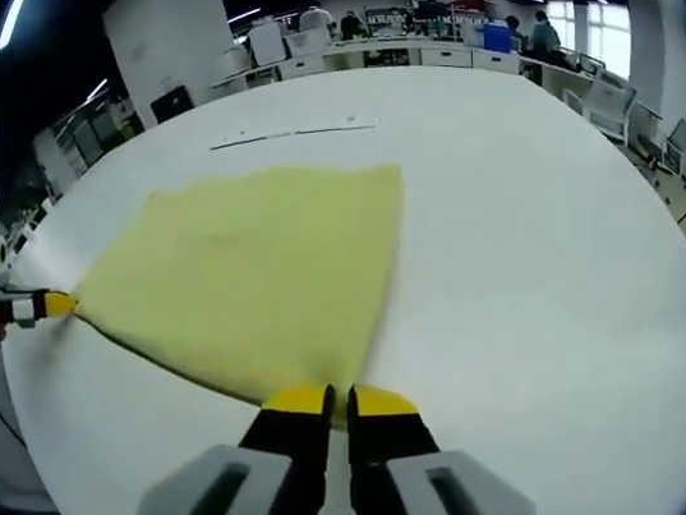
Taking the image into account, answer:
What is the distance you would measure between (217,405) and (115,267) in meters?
0.216

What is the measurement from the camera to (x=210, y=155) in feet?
1.300

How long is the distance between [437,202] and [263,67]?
7.921 ft

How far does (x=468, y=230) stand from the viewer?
0.591ft

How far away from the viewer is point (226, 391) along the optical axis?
12.6 cm

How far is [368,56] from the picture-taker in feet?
11.378

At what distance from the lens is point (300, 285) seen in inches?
6.27

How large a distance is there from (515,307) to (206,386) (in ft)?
0.610

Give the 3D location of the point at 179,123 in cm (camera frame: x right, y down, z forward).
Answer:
(-61.8, -51.6, 79.8)

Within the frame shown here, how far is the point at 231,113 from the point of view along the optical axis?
0.610 metres

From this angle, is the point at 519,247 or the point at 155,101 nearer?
the point at 519,247

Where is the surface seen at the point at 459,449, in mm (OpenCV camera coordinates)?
(53, 86, 91)

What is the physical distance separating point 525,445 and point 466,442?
32mm

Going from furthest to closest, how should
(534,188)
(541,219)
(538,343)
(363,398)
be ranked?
(534,188) > (541,219) > (538,343) > (363,398)

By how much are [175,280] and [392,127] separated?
1.030 feet

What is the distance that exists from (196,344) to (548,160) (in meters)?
0.381

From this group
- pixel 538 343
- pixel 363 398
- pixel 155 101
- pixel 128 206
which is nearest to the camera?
pixel 363 398

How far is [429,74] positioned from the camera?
585mm

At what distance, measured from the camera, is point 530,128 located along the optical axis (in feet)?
0.970

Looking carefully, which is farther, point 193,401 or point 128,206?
point 128,206

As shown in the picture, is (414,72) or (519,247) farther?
(414,72)

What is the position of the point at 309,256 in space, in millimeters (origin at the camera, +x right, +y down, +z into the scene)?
(-22, -1, 175)

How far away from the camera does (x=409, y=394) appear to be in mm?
115
